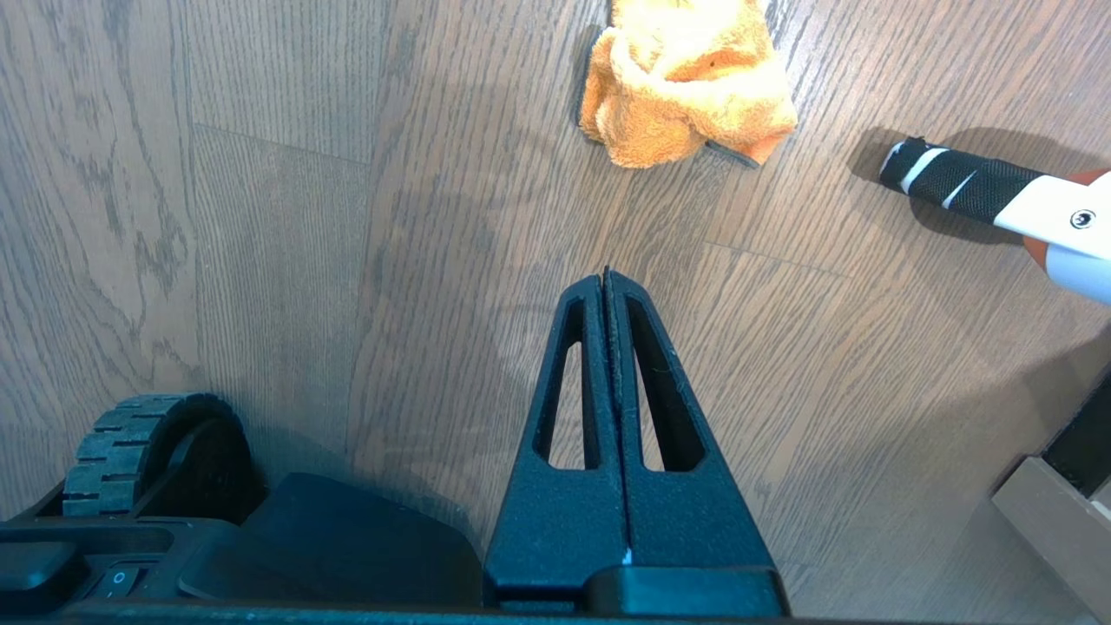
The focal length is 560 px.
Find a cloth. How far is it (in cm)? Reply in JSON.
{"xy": [688, 88], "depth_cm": 30.3}
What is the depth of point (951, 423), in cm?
49.9
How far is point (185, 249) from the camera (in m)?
0.43
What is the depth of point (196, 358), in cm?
47.5
